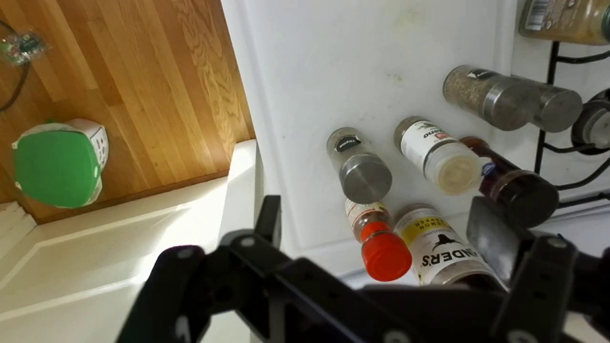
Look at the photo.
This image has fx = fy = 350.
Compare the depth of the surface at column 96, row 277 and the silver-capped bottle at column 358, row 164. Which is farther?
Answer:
It would be the surface at column 96, row 277.
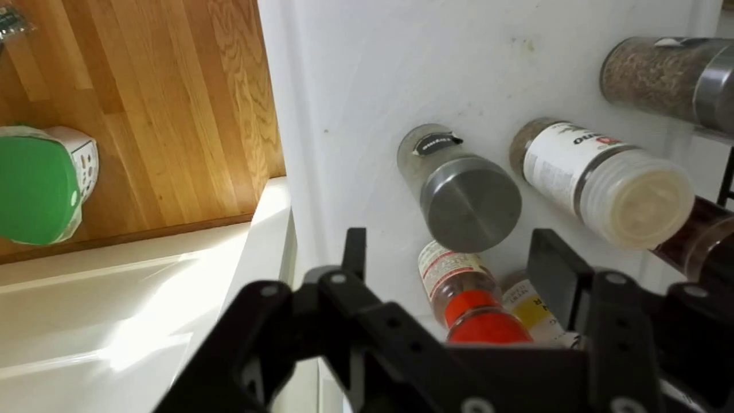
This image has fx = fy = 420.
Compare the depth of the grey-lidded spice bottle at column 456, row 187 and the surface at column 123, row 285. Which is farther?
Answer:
It would be the surface at column 123, row 285.
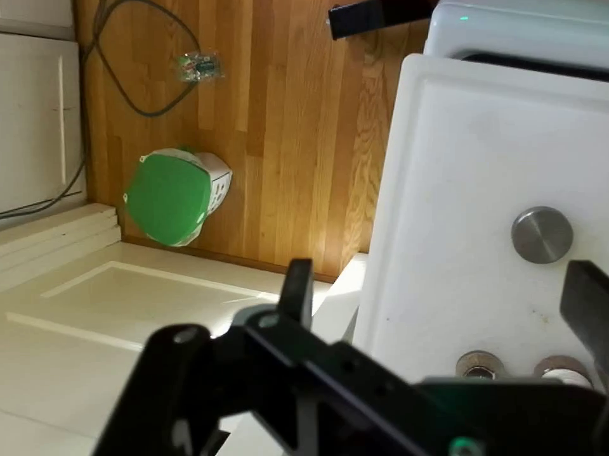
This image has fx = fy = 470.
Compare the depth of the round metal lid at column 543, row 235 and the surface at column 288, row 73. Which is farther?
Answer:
It would be the surface at column 288, row 73.
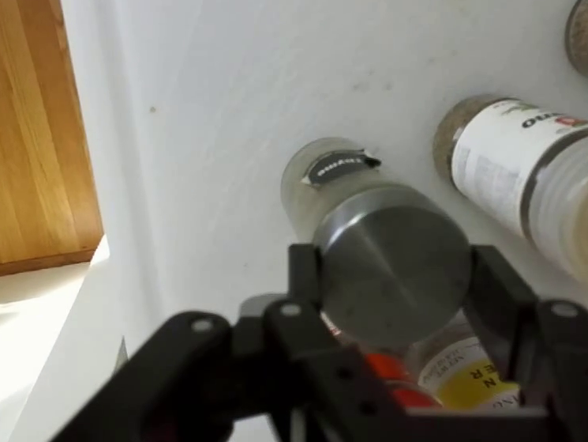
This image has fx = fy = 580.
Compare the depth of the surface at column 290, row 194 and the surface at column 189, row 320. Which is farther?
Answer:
It would be the surface at column 290, row 194.
